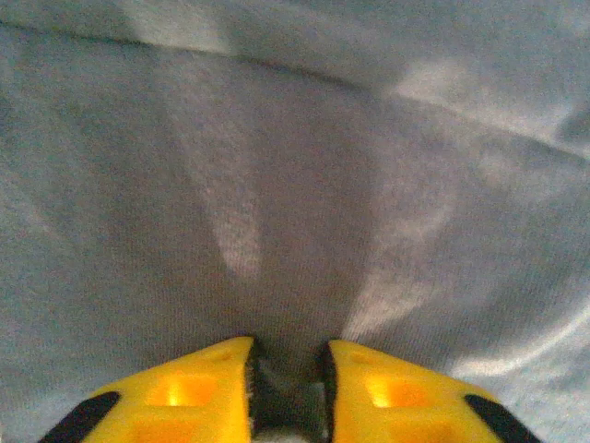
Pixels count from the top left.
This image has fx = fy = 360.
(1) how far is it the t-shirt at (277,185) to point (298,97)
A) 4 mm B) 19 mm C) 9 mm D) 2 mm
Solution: B
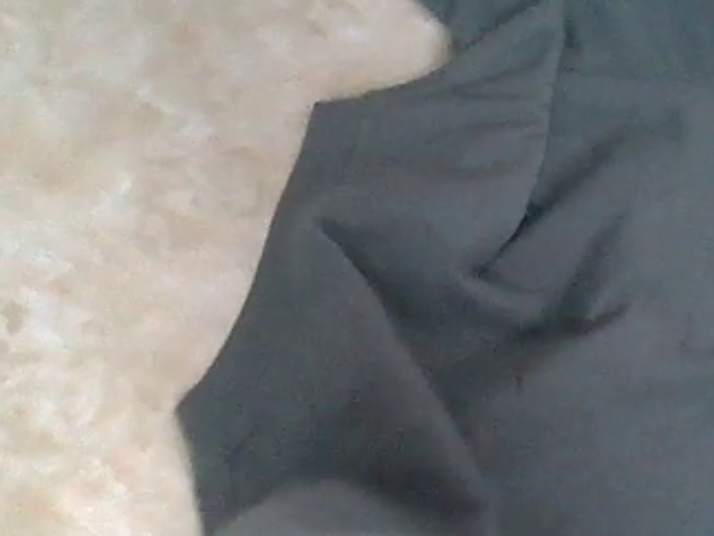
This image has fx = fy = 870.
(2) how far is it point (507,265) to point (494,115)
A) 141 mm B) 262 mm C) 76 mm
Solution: C
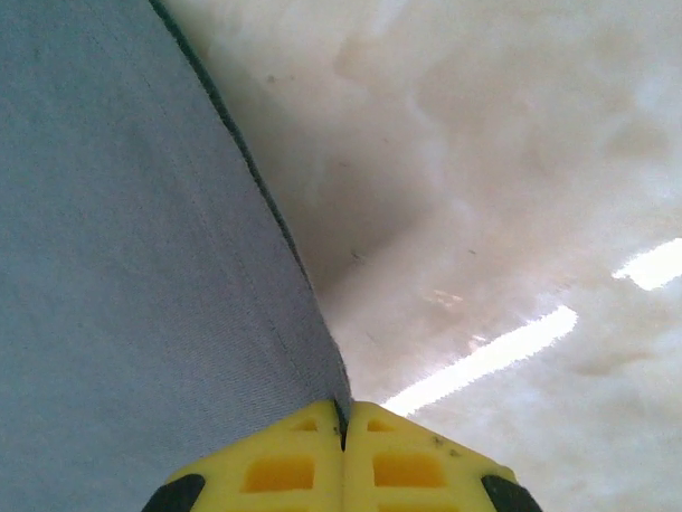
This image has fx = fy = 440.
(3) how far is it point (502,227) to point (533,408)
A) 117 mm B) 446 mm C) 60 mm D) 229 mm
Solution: C
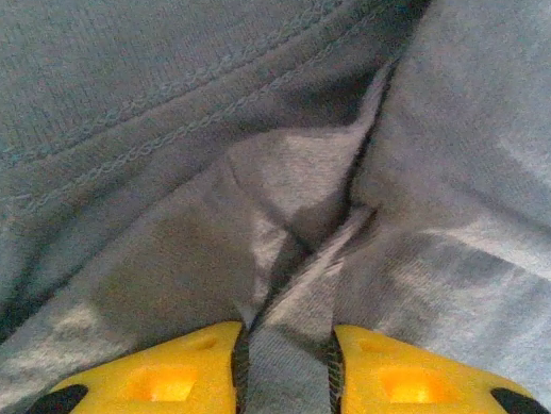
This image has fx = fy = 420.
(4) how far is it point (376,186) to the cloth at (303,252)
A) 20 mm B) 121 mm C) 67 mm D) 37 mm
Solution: A
